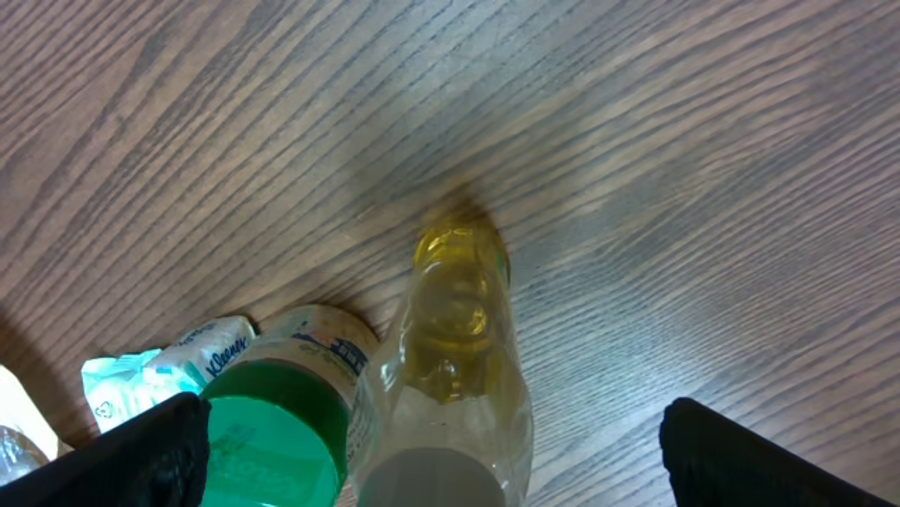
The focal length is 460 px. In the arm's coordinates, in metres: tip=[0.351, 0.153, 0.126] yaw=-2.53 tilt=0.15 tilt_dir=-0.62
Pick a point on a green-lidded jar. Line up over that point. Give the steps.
Green-lidded jar: pixel (274, 440)
Where the gripper would land: (445, 419)
Gap right in the picture ≈ -0.064 m
Gap up in the picture ≈ -0.049 m
Picture right, in the arm's axes = (cos(yaw), sin(yaw)) = (cos(-2.53), sin(-2.53)) = (-0.819, -0.574)
Picture up, in the arm's axes = (-sin(yaw), cos(yaw)) = (0.574, -0.819)
Move = gap right × picture right + gap up × picture up = -0.064 × (-0.819, -0.574) + (-0.049) × (0.574, -0.819) = (0.024, 0.077) m
New position = tip + move = (0.351, 0.153) + (0.024, 0.077) = (0.375, 0.230) m
Distance to move = √(0.024² + 0.077²) = 0.081 m
Lined up to begin with (within 0.02 m)? 0.081 ≥ 0.02, so no
